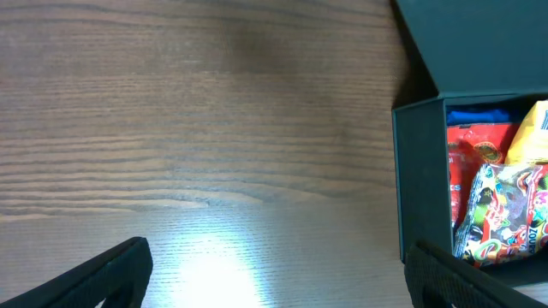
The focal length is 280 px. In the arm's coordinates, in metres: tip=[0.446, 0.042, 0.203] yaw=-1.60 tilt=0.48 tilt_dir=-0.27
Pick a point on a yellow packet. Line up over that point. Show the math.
Yellow packet: pixel (527, 152)
Where the gripper would land: (251, 186)
Gap right in the picture ≈ 0.268 m
Gap up in the picture ≈ 0.041 m
Picture right, in the arm's axes = (cos(yaw), sin(yaw)) = (cos(-1.60), sin(-1.60)) = (-0.029, -1.000)
Picture up, in the arm's axes = (-sin(yaw), cos(yaw)) = (1.000, -0.029)
Move = gap right · picture right + gap up · picture up = 0.268 · (-0.029, -1.000) + 0.041 · (1.000, -0.029) = (0.033, -0.269) m
Goal = tip + move = (0.446, 0.042) + (0.033, -0.269) = (0.479, -0.227) m
Distance to move = √(0.033² + (-0.269)²) = 0.271 m
Lined up before moving (within 0.02 m)? 0.271 ≥ 0.02, so no
